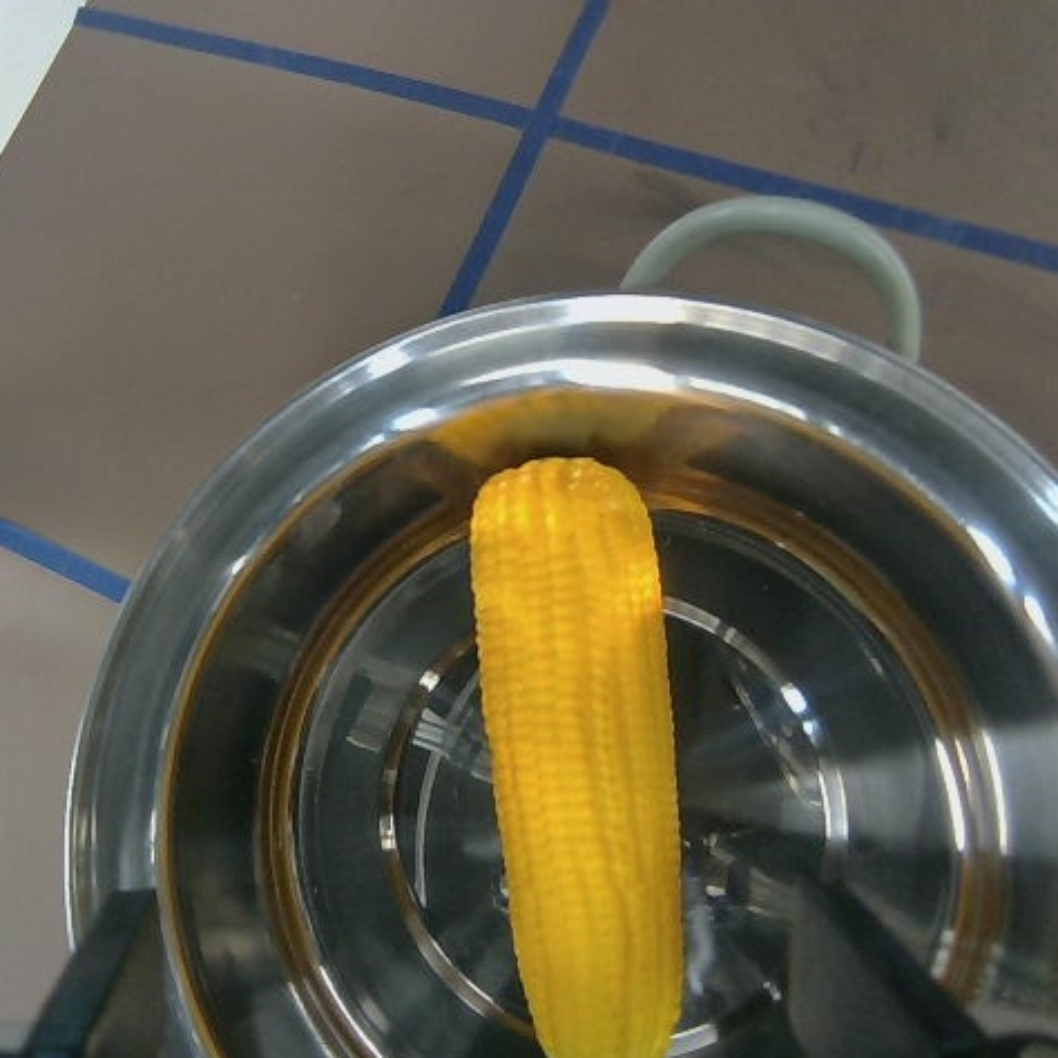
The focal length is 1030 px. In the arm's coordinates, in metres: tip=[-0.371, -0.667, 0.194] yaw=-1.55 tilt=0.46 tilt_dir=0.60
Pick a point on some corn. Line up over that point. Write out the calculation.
Corn: at (563, 536)
Going straight down, the gripper lands at: (545, 878)
Offset right in the image ≈ 0.010 m
Offset up in the image ≈ 0.083 m
Image right, in the arm's axes = (cos(yaw), sin(yaw)) = (cos(-1.55), sin(-1.55)) = (0.021, -1.000)
Image up, in the arm's axes = (-sin(yaw), cos(yaw)) = (1.000, 0.021)
Move = offset right × image right + offset up × image up = 0.010 × (0.021, -1.000) + 0.083 × (1.000, 0.021) = (0.083, -0.008) m
New position = tip + move = (-0.371, -0.667) + (0.083, -0.008) = (-0.288, -0.675) m
Distance to move = √(0.083² + (-0.008)²) = 0.083 m
Lined up already (within 0.02 m)? 0.083 ≥ 0.02, so no
